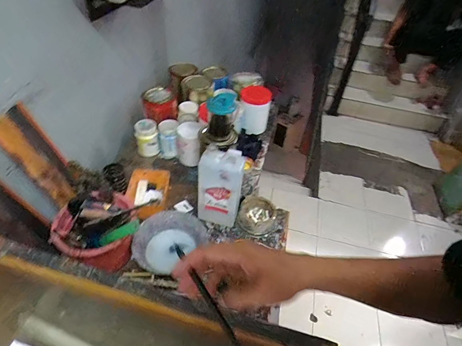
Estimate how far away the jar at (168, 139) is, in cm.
90.4
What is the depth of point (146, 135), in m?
0.88
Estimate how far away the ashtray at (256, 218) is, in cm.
74.8
